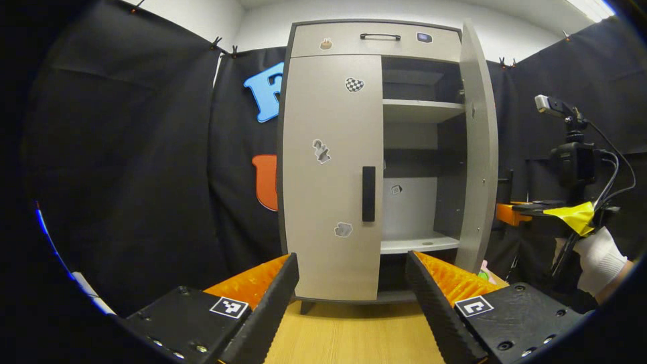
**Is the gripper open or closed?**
It is open.

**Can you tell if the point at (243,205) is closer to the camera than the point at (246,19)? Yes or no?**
yes

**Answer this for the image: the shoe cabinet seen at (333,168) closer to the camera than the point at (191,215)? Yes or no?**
yes

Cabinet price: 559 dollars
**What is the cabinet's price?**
559 dollars

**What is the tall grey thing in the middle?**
It is a tall grey cabinet.

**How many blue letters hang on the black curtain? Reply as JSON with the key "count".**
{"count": 1}

